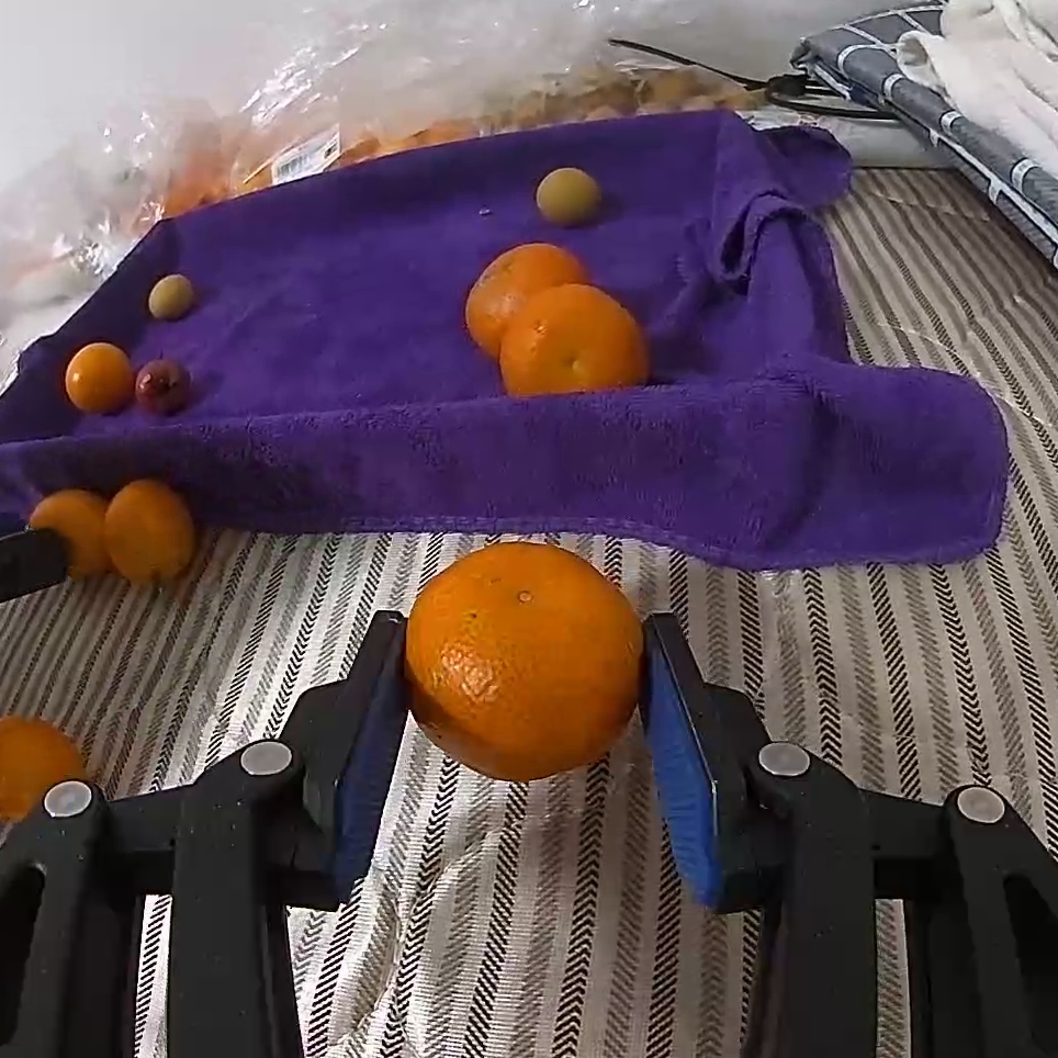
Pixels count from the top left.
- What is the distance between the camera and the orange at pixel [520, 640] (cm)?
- Roughly 10.1 centimetres.
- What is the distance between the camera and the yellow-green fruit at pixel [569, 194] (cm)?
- Roughly 27.3 centimetres.
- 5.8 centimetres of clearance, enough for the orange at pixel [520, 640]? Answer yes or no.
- Yes.
